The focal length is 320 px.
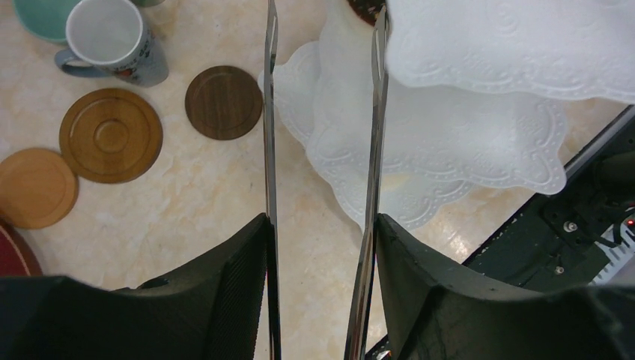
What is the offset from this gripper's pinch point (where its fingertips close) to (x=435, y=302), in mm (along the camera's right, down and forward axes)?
(25, 8, -79)

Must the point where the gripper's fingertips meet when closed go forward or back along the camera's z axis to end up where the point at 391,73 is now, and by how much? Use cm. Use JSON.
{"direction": "back", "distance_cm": 2.6}

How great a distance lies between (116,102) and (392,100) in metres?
0.313

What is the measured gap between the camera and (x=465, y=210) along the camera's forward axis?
0.389 meters

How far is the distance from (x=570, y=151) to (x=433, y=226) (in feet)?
0.664

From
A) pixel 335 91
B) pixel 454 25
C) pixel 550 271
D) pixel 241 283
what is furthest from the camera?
pixel 550 271

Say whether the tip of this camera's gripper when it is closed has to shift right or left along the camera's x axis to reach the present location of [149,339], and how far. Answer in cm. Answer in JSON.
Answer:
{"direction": "left", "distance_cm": 2.7}

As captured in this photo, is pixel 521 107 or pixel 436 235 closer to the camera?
pixel 521 107

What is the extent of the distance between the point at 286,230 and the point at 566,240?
0.334 meters

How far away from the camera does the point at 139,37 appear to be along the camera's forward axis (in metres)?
0.296

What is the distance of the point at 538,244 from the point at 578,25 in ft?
1.051

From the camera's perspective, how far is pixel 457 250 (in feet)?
1.257

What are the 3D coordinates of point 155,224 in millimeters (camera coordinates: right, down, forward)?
(-190, 50, 365)

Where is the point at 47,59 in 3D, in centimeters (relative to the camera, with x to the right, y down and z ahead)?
(-32.3, -14.1, 37.5)

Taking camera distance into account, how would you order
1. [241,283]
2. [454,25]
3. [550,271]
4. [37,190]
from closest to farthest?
[241,283] < [454,25] < [37,190] < [550,271]

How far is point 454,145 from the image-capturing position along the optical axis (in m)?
0.251

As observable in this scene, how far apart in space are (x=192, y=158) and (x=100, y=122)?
109 millimetres

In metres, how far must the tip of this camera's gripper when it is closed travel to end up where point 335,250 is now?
0.234

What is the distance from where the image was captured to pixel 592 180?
38.8 cm

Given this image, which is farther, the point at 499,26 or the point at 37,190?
the point at 37,190

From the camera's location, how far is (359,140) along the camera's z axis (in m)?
0.239

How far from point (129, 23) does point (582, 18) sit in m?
0.351

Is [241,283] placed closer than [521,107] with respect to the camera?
Yes

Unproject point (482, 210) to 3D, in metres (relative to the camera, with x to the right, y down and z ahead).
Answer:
(0.193, 0.037, 0.390)

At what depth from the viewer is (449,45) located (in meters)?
0.131

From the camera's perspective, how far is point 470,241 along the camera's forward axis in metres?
0.385

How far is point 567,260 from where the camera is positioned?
382 mm
